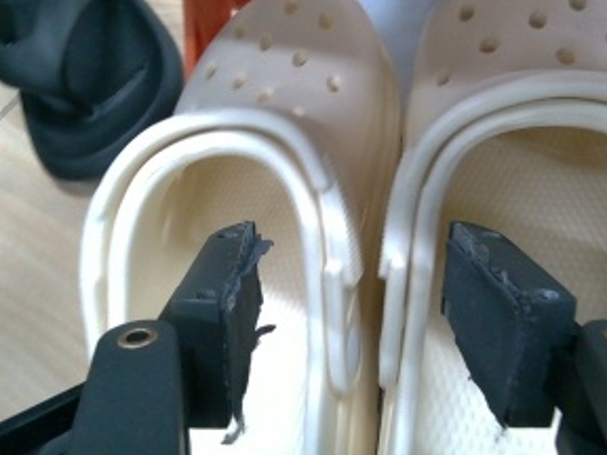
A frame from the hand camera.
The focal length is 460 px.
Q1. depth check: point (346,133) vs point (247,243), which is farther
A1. point (346,133)

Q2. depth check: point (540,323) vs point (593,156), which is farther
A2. point (593,156)

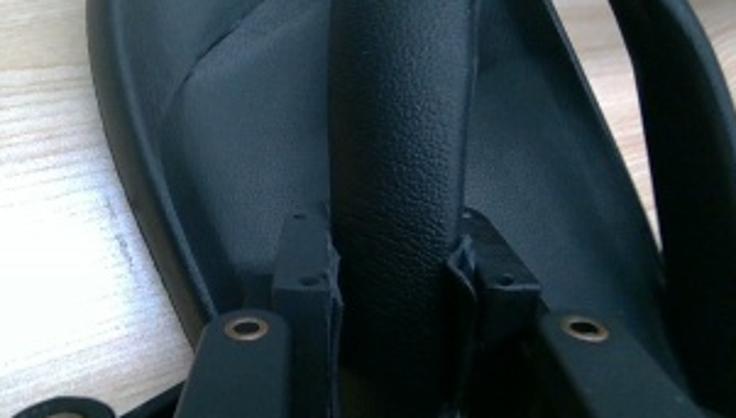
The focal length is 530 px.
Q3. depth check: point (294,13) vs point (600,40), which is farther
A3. point (600,40)

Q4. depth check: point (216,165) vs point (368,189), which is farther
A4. point (216,165)

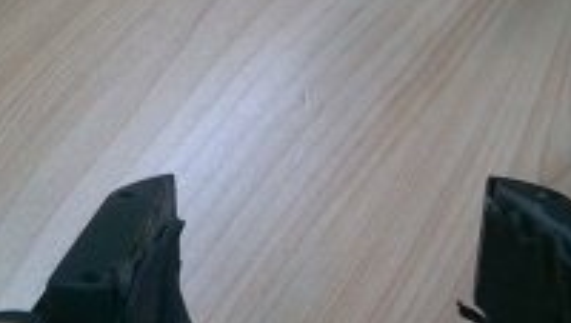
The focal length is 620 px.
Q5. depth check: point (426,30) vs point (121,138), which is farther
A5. point (426,30)

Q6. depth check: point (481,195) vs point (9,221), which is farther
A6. point (481,195)

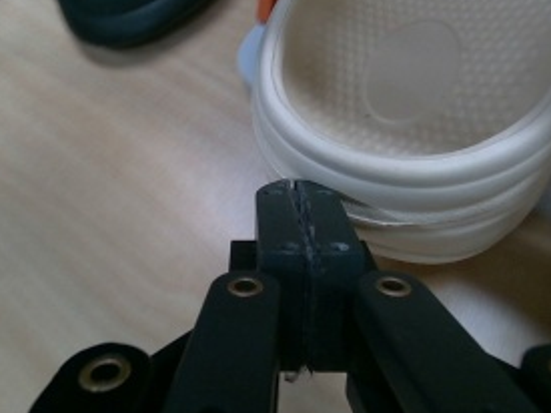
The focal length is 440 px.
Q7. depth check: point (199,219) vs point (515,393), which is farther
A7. point (199,219)

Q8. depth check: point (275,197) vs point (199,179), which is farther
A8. point (199,179)

